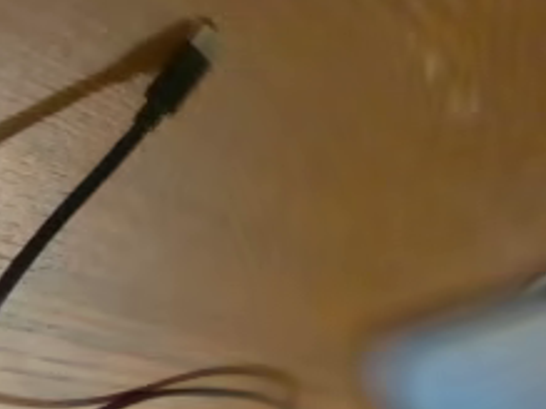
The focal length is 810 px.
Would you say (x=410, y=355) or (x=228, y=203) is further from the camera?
(x=410, y=355)

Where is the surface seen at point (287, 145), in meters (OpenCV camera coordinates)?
(0.003, -0.020, 0.284)

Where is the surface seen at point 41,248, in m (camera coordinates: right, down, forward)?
(-0.071, 0.013, 0.243)

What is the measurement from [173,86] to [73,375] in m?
0.134

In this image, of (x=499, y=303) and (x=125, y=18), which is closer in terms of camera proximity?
(x=125, y=18)

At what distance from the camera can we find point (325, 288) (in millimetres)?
373

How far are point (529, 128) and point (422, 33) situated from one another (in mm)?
112

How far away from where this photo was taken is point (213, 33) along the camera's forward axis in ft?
0.743

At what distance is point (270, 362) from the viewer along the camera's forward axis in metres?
0.395

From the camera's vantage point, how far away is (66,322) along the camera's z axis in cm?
27.7

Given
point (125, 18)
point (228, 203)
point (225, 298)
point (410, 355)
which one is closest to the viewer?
point (125, 18)

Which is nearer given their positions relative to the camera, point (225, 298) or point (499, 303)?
point (225, 298)

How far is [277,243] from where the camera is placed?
0.323 m

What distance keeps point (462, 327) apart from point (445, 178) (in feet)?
0.536

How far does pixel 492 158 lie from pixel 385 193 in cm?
6.0

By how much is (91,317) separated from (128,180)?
0.209 feet

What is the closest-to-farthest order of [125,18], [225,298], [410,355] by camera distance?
1. [125,18]
2. [225,298]
3. [410,355]

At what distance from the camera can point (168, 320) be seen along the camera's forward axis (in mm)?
315

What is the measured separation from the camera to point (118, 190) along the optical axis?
0.808 feet

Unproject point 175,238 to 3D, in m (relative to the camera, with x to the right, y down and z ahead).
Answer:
(-0.034, 0.012, 0.280)

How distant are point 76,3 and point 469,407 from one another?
0.375 meters

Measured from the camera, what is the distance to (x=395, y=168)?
0.336 meters

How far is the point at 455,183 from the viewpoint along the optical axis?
373 mm
